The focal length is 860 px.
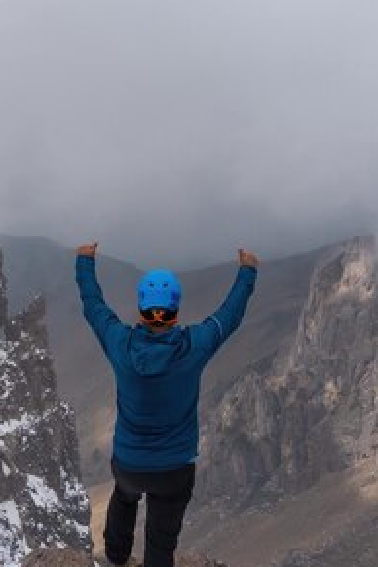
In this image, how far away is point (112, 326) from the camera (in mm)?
8021

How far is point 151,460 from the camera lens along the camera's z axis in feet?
26.4

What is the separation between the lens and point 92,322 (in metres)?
8.39

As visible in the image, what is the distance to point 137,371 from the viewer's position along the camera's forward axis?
769 cm

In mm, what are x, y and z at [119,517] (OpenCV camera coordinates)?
(-723, 2405, 9066)

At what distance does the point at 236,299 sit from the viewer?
7.86 m

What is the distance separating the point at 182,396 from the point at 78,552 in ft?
12.1

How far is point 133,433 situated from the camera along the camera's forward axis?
810 cm

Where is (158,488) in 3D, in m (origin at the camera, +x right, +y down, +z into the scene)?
(-0.29, 1.88, 8.08)

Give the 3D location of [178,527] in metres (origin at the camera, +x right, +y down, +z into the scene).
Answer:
(-0.11, 2.32, 8.44)

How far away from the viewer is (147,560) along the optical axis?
8.48 m

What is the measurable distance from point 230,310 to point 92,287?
4.69 feet

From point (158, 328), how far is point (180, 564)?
4090 millimetres

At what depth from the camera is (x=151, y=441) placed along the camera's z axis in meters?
8.05

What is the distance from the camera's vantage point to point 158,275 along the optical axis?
7.57 m
